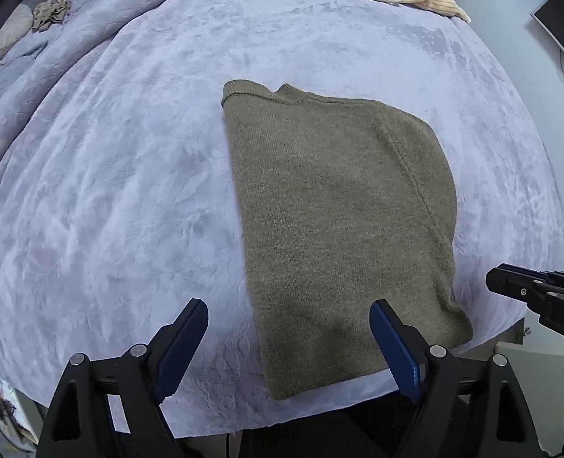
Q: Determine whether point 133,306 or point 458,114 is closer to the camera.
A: Point 133,306.
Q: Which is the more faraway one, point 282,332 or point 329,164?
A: Point 329,164.
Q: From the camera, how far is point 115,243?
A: 20.0 cm.
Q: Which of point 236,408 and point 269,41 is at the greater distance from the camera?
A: Point 269,41.
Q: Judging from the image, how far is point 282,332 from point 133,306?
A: 14.6 cm.
